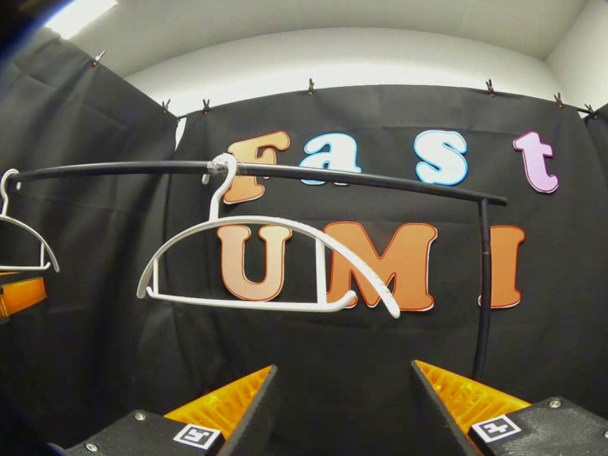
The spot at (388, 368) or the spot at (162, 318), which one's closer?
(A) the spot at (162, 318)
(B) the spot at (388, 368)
(B)
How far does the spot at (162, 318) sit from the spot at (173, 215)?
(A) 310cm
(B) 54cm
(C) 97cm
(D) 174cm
(B)
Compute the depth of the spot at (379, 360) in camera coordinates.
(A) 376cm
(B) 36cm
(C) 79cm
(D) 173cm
(C)
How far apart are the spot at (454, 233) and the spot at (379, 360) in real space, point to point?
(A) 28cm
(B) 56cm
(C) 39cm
(B)
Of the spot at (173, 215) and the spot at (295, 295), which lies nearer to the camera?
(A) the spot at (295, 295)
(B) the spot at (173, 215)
(A)
